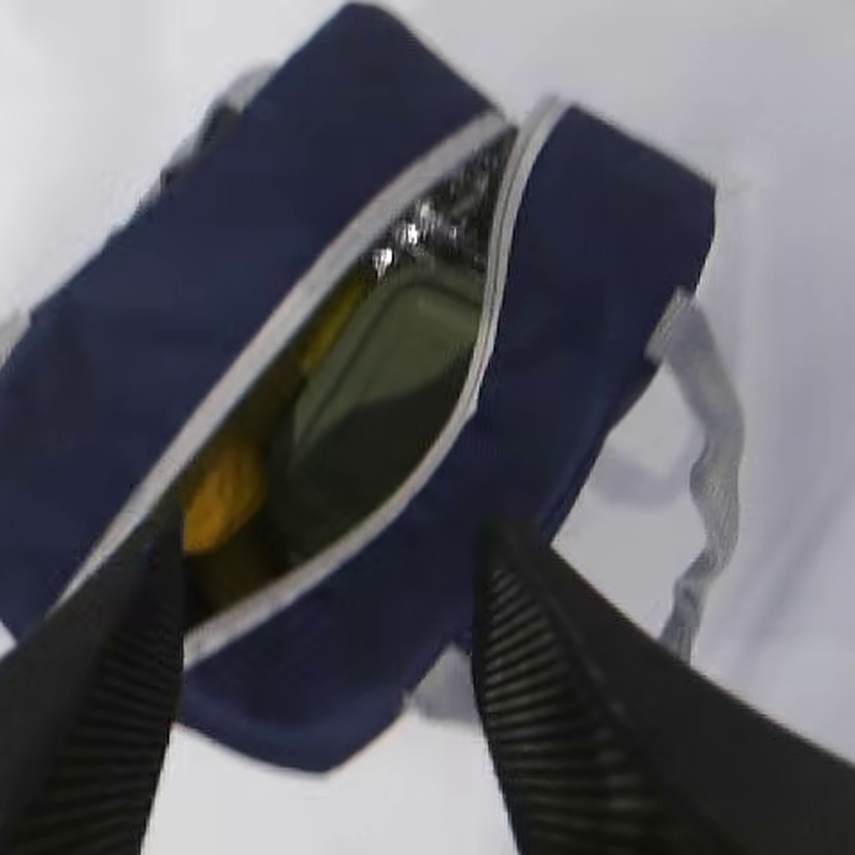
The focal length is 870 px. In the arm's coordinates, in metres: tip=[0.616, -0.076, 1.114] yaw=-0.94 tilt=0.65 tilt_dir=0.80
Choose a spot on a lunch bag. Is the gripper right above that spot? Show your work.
Lunch bag: pixel (116, 428)
Where the gripper would land: (375, 580)
Offset right in the image ≈ -0.069 m
Offset up in the image ≈ 0.042 m
Image right, in the arm's axes = (cos(yaw), sin(yaw)) = (cos(-0.94), sin(-0.94)) = (0.590, -0.808)
Image up, in the arm's axes = (-sin(yaw), cos(yaw)) = (0.808, 0.590)
Move = offset right * image right + offset up * image up = -0.069 * (0.590, -0.808) + 0.042 * (0.808, 0.590) = (-0.007, 0.081) m
New position = tip + move = (0.616, -0.076) + (-0.007, 0.081) = (0.609, 0.005) m
Length of the move = sqrt((-0.007)^2 + 0.081^2) = 0.081 m
Lined up (within 0.02 m)? 0.081 >= 0.02, so no
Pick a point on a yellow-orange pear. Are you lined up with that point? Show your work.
Yellow-orange pear: pixel (225, 490)
Where the gripper would land: (375, 580)
Offset right in the image ≈ -0.062 m
Offset up in the image ≈ 0.035 m
Image right, in the arm's axes = (cos(yaw), sin(yaw)) = (cos(-0.94), sin(-0.94)) = (0.590, -0.808)
Image up, in the arm's axes = (-sin(yaw), cos(yaw)) = (0.808, 0.590)
Move = offset right * image right + offset up * image up = -0.062 * (0.590, -0.808) + 0.035 * (0.808, 0.590) = (-0.008, 0.071) m
New position = tip + move = (0.616, -0.076) + (-0.008, 0.071) = (0.608, -0.005) m
Length of the move = sqrt((-0.008)^2 + 0.071^2) = 0.071 m
Lined up (within 0.02 m)? 0.071 >= 0.02, so no
